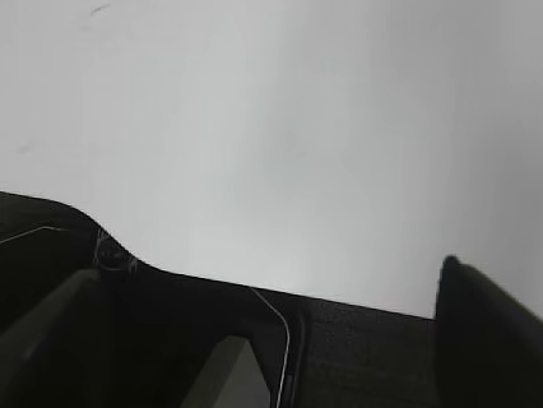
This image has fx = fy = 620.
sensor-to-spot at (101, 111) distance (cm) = 30.3
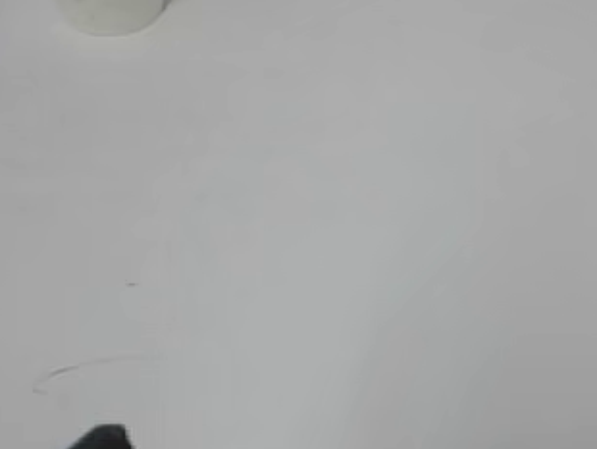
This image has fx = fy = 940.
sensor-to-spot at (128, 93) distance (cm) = 47.2
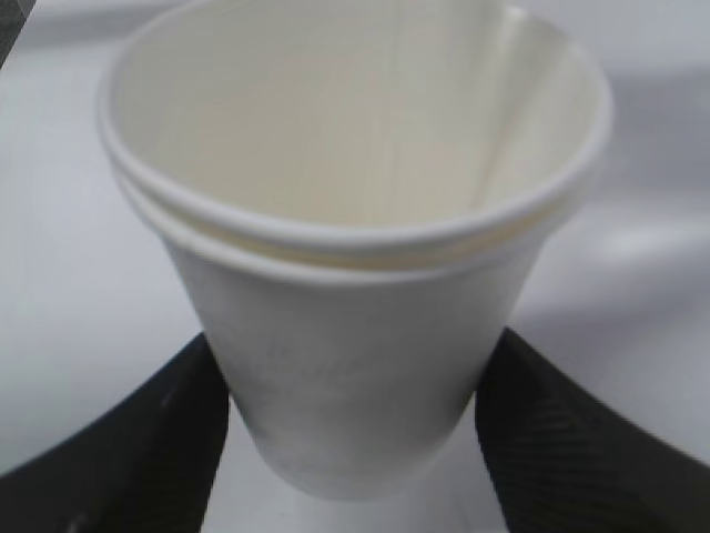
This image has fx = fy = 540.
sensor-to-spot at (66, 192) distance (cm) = 28.2
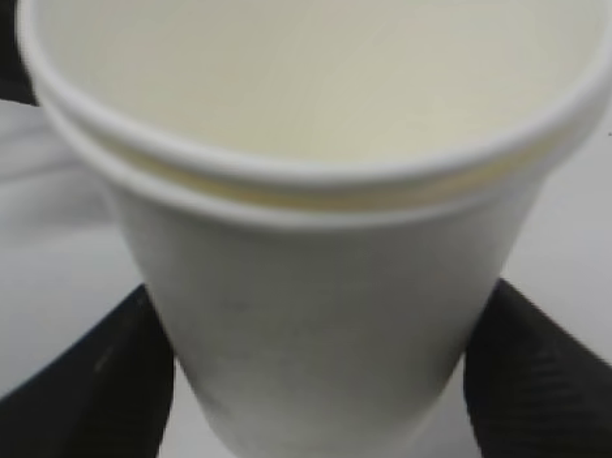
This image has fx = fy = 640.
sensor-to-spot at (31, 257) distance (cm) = 23.9
